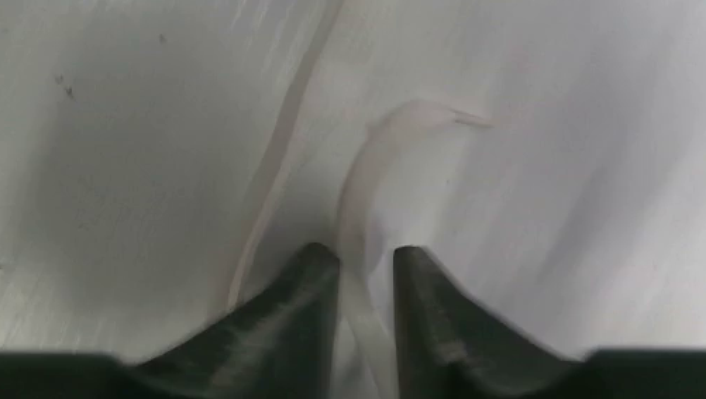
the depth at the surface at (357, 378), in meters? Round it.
0.17 meters
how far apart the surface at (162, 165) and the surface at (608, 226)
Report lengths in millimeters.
148 millimeters
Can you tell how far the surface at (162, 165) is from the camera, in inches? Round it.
5 inches
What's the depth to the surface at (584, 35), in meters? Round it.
0.16 meters
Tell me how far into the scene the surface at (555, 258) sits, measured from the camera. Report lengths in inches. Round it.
8 inches
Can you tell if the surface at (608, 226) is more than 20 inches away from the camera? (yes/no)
No
